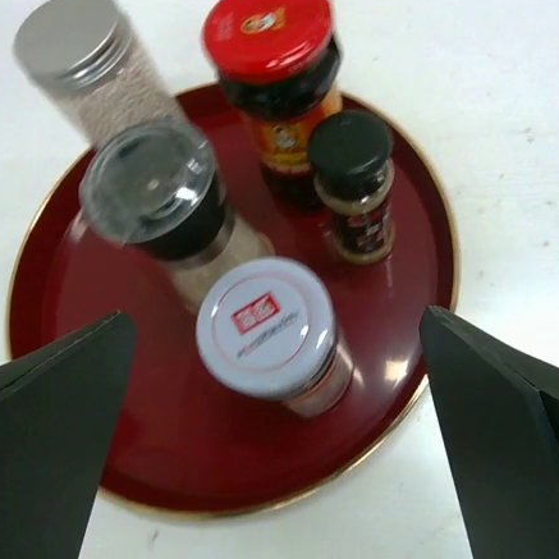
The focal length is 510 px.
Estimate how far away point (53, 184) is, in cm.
41.7
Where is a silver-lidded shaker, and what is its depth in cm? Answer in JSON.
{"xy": [74, 41], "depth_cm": 24.4}
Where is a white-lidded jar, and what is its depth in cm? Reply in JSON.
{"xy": [265, 326], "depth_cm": 22.1}
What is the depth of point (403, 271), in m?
0.319
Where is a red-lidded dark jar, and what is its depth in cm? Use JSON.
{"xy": [269, 39], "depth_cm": 23.8}
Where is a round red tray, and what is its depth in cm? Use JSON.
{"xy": [74, 279], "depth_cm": 37.0}
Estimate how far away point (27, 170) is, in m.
0.430
